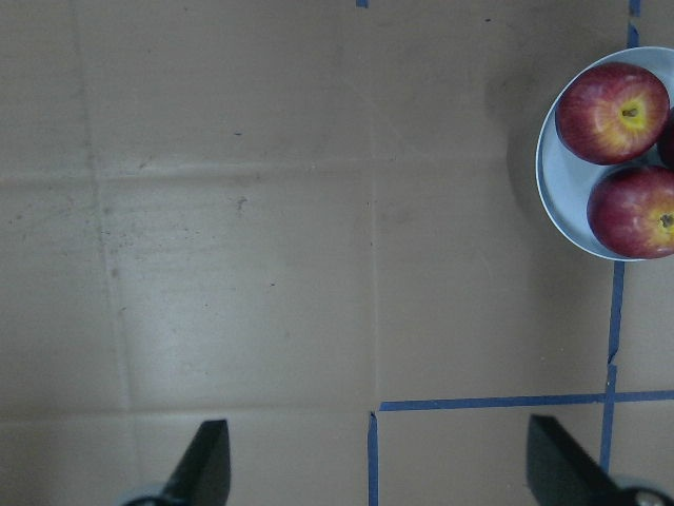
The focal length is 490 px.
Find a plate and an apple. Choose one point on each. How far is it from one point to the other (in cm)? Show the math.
Plate: at (567, 178), depth ≈ 43.7 cm
Apple: at (612, 113), depth ≈ 36.6 cm
Gap across the image ≈ 3.8 cm
Depth gap = 43.7 − 36.6 = 7.1 cm
Total distance = √(gap across the image² + depth gap²) = √(3.8² + 7.1²) = 8.1 cm
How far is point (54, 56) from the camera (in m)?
0.425
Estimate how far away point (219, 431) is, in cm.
13.7
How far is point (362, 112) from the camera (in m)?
0.435
